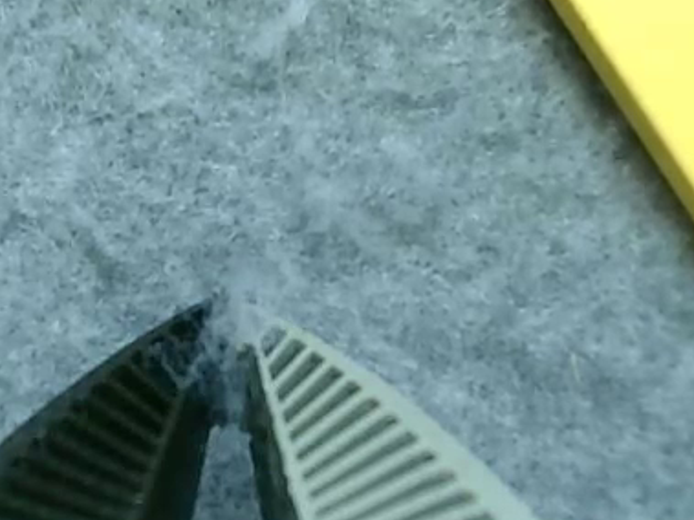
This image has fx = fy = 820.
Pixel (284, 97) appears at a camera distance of 5.4 in.
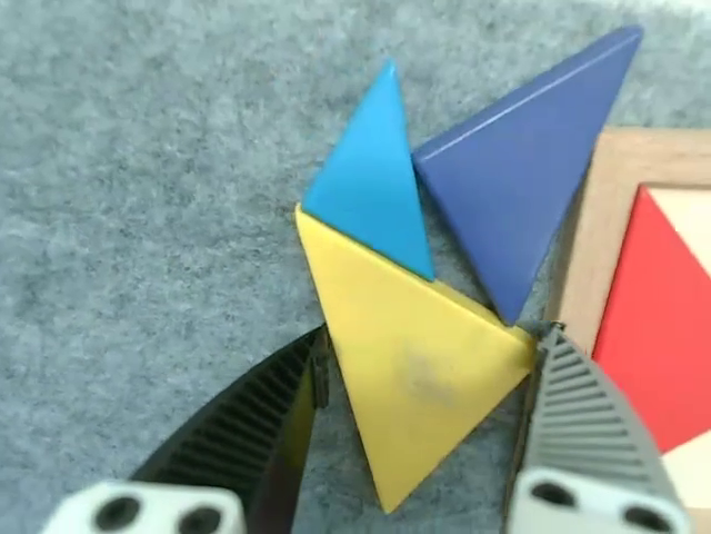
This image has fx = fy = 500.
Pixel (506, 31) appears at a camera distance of 4.0 in.
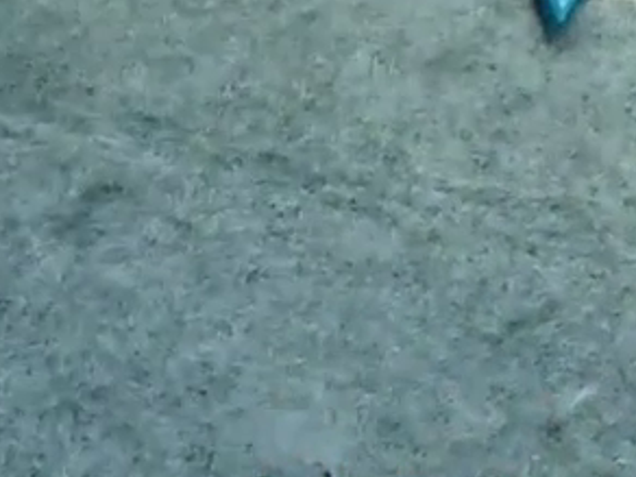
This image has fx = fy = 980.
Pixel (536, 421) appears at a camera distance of 8.1 in.
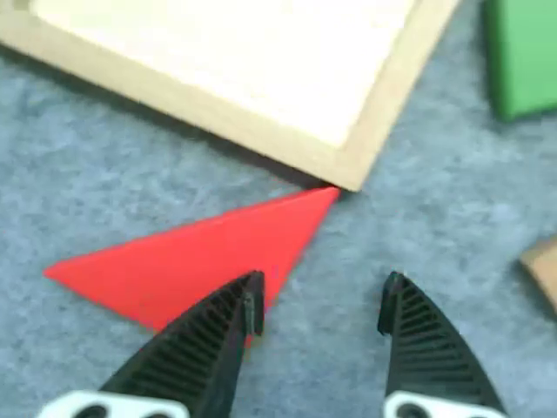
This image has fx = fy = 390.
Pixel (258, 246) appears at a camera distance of 4.6 in.
